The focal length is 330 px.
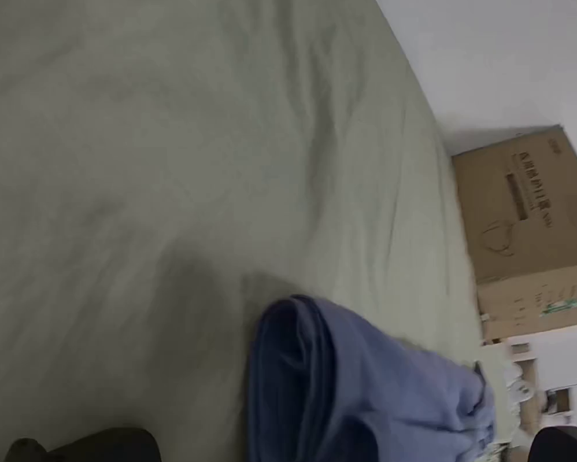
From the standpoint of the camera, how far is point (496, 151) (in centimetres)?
107.4

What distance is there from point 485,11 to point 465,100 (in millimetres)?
344

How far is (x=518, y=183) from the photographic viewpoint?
943 mm

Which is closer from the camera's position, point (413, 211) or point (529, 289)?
point (413, 211)

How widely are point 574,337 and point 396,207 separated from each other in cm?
321.6

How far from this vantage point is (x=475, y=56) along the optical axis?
857 millimetres

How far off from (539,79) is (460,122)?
13.50 inches

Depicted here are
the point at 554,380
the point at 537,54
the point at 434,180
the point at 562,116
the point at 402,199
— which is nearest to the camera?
the point at 402,199

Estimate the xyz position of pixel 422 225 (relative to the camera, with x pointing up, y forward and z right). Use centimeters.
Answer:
(1.0, 39.5, 16.9)

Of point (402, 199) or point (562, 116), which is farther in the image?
point (562, 116)

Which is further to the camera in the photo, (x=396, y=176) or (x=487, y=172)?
(x=487, y=172)

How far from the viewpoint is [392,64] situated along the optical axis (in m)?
0.563

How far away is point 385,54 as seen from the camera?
1.724 ft

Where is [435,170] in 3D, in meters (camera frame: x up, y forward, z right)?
(0.138, 0.656, 0.311)

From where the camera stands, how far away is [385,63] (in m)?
0.495

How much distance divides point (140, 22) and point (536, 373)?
7.551 feet

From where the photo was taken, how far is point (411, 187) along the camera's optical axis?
1.307 feet

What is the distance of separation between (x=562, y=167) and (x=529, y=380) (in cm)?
133.3

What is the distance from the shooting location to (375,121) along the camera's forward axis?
335 millimetres

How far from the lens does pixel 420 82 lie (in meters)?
0.996

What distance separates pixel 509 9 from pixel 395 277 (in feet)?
3.273

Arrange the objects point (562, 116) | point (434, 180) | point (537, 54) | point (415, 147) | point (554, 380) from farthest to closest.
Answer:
point (554, 380) > point (562, 116) > point (537, 54) > point (434, 180) > point (415, 147)

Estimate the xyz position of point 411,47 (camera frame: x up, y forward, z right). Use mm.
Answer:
(597, 898, 358)
